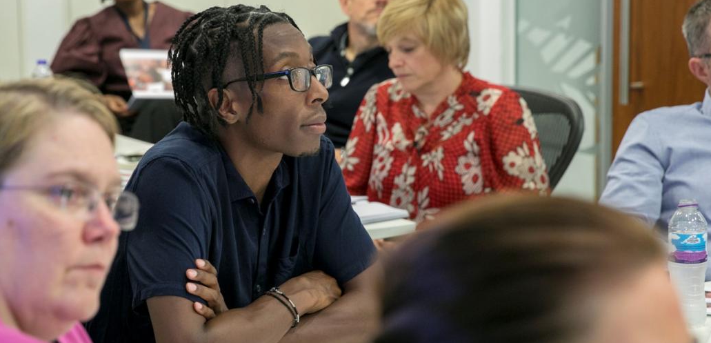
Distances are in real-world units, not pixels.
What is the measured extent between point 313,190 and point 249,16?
1.19 feet

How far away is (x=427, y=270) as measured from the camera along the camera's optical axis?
24.6 inches

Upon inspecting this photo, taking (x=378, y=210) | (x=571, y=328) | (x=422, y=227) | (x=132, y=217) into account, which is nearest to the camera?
(x=571, y=328)

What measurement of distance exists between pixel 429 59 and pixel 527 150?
0.41 m

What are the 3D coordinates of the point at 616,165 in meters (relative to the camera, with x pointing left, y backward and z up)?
(-0.70, -2.73, 0.02)

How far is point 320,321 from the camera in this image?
181 centimetres

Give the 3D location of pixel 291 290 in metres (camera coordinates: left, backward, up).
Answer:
(0.12, -1.83, -0.22)

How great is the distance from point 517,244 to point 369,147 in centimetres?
261

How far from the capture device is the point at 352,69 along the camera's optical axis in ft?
12.9

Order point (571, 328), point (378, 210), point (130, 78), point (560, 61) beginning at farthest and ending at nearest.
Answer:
point (560, 61), point (130, 78), point (378, 210), point (571, 328)

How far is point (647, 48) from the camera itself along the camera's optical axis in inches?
185

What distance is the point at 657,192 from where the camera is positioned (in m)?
2.68

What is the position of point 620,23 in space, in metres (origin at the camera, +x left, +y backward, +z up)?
(-1.23, -4.76, 0.69)

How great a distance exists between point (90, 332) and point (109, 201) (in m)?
0.81

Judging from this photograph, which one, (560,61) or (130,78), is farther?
(560,61)

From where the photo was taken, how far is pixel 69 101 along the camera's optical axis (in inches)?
42.5

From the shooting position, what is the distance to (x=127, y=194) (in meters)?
1.11

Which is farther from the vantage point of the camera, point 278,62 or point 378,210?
point 378,210

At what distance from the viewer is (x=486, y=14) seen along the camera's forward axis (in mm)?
5435

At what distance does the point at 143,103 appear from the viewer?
468cm

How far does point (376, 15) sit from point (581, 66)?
56.8 inches

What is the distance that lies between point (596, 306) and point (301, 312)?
1.22 meters

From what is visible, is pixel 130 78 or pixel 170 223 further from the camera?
pixel 130 78
